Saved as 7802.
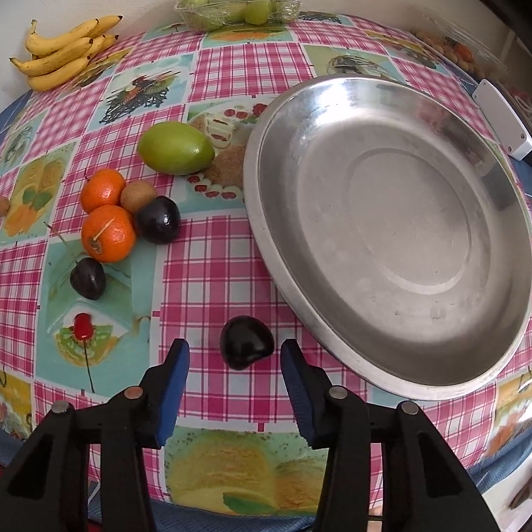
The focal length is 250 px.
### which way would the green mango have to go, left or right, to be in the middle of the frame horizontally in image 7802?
right

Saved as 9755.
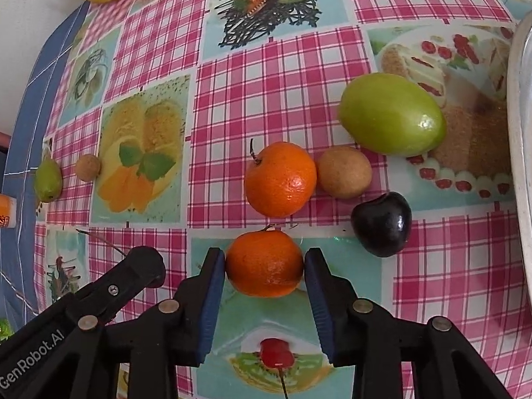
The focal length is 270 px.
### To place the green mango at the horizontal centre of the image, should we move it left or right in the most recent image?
left

